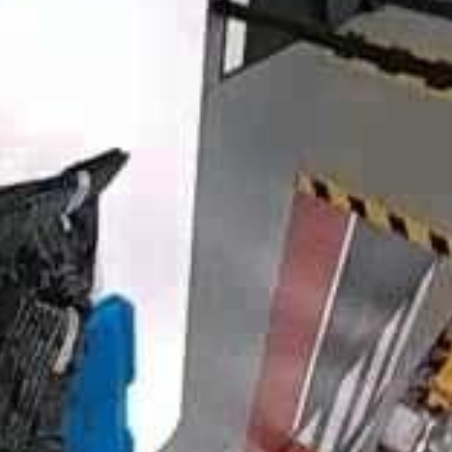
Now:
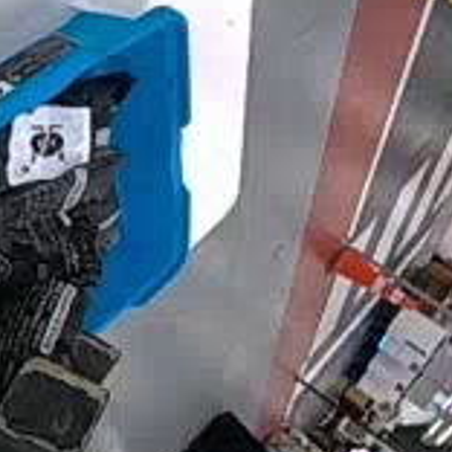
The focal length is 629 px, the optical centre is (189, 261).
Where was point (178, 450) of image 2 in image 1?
out of view
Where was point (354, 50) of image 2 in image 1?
[289, 257]
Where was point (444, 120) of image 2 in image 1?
[378, 313]
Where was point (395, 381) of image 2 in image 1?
out of view
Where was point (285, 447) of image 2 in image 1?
out of view
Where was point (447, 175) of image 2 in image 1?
[385, 366]
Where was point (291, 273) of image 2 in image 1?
out of view
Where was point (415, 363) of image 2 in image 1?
out of view
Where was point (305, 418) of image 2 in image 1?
out of view
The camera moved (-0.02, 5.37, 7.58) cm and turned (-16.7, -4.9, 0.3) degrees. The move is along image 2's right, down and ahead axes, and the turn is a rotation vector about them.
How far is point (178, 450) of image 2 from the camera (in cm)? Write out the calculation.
In image 1: out of view, so can't triangulate
Depth ≈ 469.8 cm
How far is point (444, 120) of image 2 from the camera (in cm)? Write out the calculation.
In image 1: (378, 313)
Lens distortion: small
Corrected for the turn = (378, 313) rotated by (16.7, 4.9, -0.3) degrees = (443, 125)
Parallax in y = 125 - 120 = 5 px, too small to triangulate
Depth ≈ 523.3 cm
